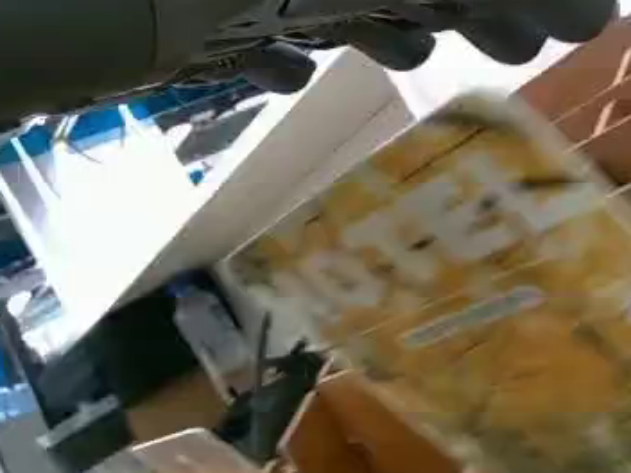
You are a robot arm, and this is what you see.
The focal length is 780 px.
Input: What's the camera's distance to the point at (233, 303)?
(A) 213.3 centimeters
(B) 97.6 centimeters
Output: (B)
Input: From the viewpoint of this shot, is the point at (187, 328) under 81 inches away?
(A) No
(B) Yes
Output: (B)
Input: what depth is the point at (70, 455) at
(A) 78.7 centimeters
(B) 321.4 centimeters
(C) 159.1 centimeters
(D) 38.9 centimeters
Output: (A)
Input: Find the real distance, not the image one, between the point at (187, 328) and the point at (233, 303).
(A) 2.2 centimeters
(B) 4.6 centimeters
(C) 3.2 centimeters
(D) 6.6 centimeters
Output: (D)
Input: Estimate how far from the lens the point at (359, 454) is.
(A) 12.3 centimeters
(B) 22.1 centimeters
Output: (B)
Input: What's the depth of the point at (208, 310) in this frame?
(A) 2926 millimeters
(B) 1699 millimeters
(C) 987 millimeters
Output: (C)
